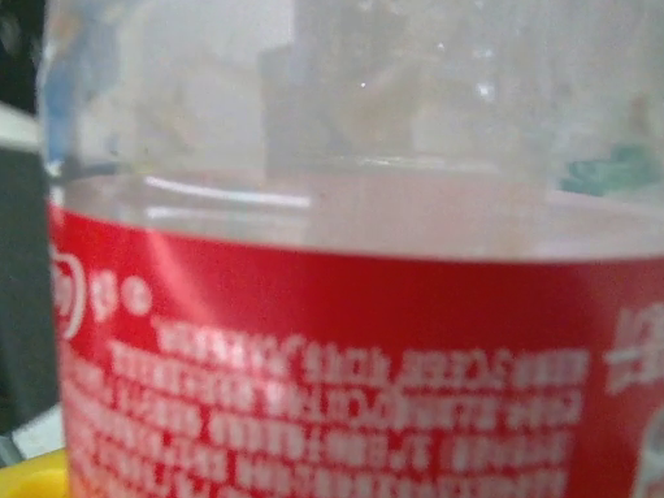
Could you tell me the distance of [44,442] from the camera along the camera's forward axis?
42.0cm

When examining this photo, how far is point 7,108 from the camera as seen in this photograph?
0.160 m

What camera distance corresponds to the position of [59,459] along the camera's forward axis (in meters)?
0.068

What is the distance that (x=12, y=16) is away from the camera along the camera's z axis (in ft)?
0.503

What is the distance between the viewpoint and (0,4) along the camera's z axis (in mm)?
147

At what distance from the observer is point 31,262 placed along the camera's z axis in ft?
0.351

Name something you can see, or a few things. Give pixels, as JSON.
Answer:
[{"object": "red-labelled bottle", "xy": [380, 410]}]
